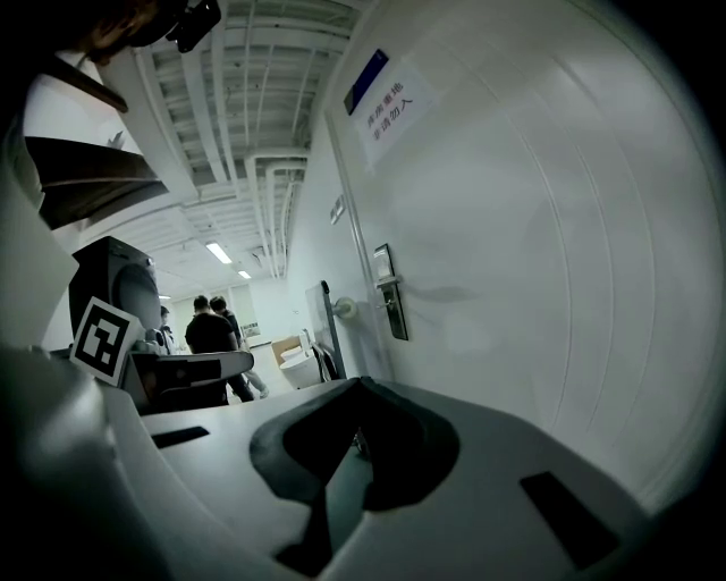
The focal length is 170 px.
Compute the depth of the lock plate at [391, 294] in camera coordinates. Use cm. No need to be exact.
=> 56 cm
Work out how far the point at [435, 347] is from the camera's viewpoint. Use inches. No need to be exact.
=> 18 in
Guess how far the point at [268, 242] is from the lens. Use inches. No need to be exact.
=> 109 in
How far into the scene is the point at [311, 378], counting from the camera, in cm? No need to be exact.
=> 220 cm
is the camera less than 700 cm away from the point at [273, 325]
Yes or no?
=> Yes
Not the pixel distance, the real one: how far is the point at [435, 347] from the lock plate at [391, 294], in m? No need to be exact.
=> 0.21 m
